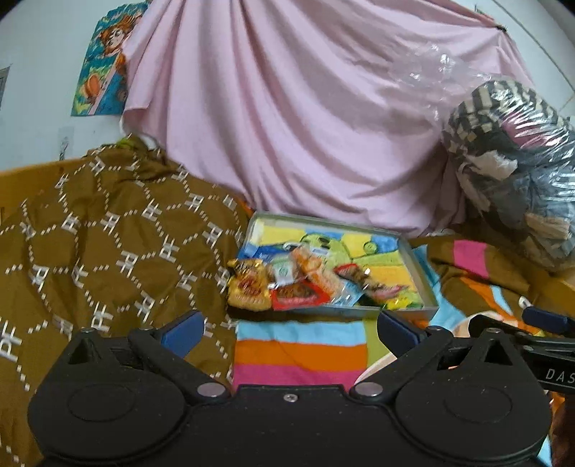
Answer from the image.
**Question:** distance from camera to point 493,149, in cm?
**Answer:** 42.5 centimeters.

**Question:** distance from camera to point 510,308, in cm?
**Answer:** 42.3 centimeters.

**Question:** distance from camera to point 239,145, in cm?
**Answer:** 55.4 centimeters.

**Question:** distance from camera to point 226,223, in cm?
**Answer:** 43.2 centimeters.

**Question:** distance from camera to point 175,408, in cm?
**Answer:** 5.1 centimeters.

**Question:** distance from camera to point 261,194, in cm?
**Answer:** 60.0 centimeters.

